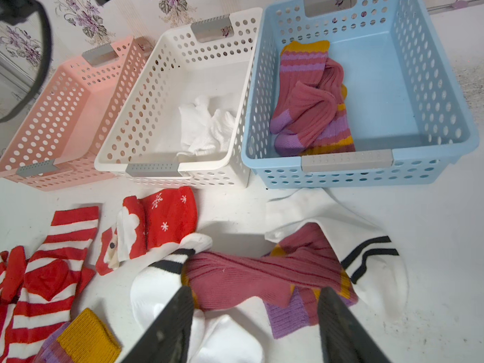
What's the remaining forward stroke to the blue perforated basket at <420, 173>?
(1) 151 millimeters
(2) 85 millimeters
(3) 48 millimeters
1
Gripper needs to go left or right to reach the blue perforated basket at <420, 173>?
(1) left
(2) right
2
